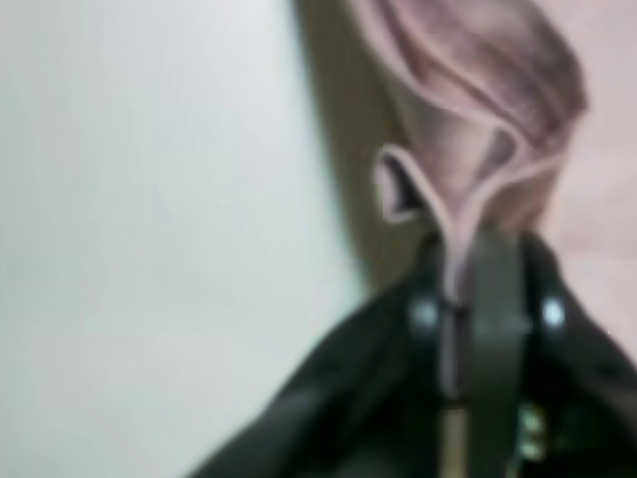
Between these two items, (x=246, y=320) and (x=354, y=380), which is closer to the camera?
(x=354, y=380)

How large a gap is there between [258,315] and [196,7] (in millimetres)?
72

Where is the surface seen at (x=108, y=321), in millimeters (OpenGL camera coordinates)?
(-49, -21, -167)

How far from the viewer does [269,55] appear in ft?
0.530

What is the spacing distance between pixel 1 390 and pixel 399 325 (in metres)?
0.115

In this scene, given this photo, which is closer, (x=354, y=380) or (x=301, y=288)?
(x=354, y=380)

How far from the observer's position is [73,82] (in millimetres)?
165

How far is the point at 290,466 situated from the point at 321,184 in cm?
9.9

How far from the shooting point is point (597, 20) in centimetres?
14.9

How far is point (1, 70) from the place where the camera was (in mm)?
166

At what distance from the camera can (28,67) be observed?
16.6 cm

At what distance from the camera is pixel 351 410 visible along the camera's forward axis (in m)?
0.082

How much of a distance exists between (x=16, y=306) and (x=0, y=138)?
38mm

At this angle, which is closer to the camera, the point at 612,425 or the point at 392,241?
the point at 612,425

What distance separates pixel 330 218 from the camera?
0.162 metres

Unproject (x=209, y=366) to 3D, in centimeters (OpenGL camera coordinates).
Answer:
(-2.6, -3.2, -16.6)

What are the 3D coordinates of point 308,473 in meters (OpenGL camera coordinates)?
(-0.001, -0.027, -0.073)

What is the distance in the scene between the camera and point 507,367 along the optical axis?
0.091 metres

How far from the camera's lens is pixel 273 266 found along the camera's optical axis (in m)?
0.164
